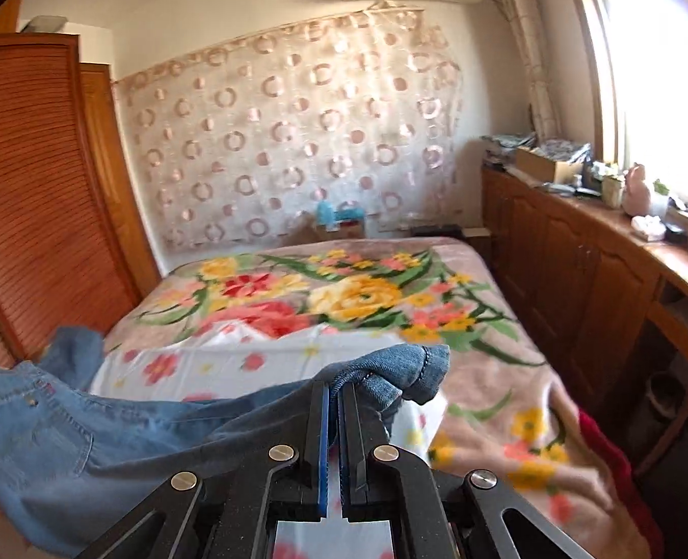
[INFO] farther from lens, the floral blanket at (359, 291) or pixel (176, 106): Pixel (176, 106).
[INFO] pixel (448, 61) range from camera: 5 feet.
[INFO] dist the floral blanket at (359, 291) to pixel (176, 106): 6 feet.
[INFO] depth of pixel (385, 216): 6 feet.
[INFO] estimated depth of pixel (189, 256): 7 feet.
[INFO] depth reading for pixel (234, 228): 7 feet.
